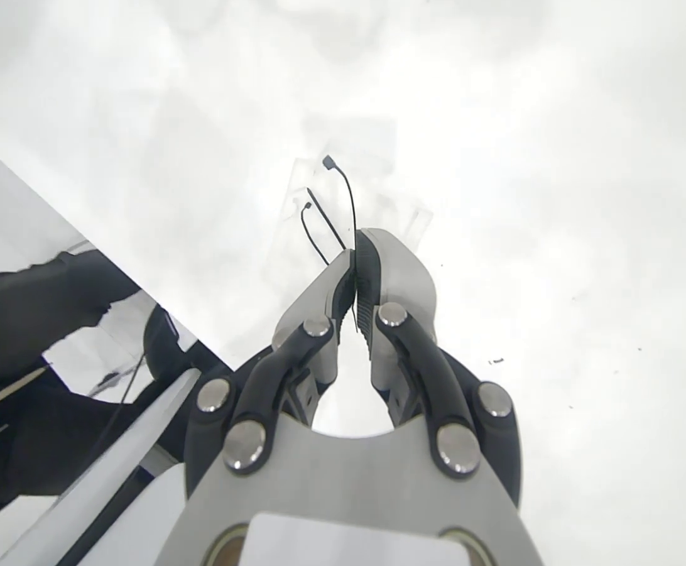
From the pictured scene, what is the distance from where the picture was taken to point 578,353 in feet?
0.74

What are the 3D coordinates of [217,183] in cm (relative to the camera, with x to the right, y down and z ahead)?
(-10.0, -8.1, 21.9)

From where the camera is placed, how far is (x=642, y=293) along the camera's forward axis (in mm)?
197

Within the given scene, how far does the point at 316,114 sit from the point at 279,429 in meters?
0.19

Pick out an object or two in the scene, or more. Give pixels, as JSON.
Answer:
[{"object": "thin black zip tie", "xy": [353, 202]}]

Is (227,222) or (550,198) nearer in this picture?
(550,198)

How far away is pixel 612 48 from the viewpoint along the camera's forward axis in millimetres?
142

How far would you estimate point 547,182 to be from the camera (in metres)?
0.18

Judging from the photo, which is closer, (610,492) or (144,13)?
(144,13)

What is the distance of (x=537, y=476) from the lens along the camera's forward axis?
283 millimetres

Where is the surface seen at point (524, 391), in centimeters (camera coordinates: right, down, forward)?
(15.7, 9.1, 24.8)

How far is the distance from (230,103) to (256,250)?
0.370 feet

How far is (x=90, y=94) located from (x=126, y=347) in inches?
48.05

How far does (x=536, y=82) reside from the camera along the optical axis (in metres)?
0.15

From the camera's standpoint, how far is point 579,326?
0.707ft

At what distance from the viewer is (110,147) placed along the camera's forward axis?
0.734 feet

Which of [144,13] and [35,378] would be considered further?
[35,378]

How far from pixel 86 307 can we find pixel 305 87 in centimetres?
63.6
